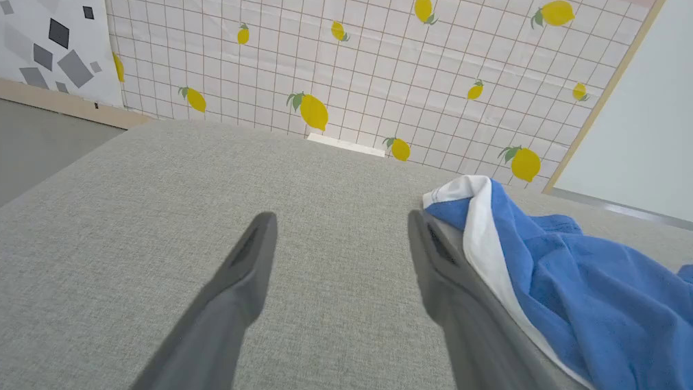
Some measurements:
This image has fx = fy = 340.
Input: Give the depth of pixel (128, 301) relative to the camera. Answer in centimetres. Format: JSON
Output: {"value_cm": 19}
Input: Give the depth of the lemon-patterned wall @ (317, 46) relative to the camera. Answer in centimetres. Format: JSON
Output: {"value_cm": 81}
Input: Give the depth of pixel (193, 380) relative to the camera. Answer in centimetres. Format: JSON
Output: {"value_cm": 6}
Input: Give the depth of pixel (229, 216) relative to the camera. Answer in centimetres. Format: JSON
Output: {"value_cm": 27}
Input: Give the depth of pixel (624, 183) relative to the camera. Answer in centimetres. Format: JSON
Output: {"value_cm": 110}
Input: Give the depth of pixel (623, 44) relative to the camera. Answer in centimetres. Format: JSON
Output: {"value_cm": 74}
